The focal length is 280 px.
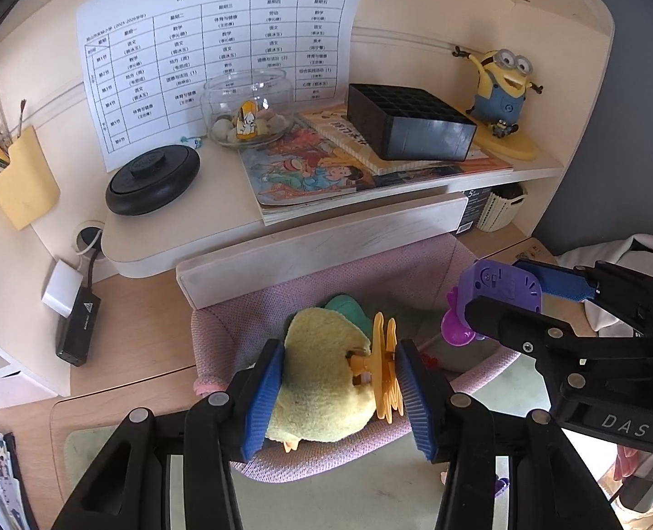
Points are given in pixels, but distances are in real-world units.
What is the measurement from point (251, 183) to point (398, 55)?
0.247 metres

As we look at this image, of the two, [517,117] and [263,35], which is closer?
[263,35]

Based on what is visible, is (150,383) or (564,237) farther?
(564,237)

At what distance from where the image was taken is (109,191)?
170 millimetres

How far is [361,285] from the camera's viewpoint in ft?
0.771

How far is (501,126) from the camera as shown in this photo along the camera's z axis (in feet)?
0.910

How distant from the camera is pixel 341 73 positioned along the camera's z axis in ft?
0.846

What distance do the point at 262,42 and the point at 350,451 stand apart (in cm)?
33.3

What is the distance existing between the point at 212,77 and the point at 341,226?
7.95 inches

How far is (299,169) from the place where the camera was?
0.202 meters

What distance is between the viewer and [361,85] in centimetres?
23.3

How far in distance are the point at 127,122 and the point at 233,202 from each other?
0.557 ft

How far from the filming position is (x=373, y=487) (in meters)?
0.185

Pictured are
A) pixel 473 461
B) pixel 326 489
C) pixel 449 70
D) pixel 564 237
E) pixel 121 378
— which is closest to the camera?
pixel 473 461

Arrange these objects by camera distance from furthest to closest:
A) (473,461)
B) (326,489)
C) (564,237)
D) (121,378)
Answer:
1. (564,237)
2. (121,378)
3. (326,489)
4. (473,461)

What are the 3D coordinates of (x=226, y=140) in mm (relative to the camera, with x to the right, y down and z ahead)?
(-89, -109, 218)

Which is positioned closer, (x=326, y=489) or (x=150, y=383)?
(x=326, y=489)

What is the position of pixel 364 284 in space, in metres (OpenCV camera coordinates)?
(0.032, 0.016, 0.235)

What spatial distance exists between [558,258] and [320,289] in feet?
1.518

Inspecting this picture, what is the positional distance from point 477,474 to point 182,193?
234 mm

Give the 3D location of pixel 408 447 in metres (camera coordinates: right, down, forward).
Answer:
(0.074, 0.169, 0.210)

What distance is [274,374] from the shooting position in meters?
0.100

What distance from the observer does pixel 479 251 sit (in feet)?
1.226
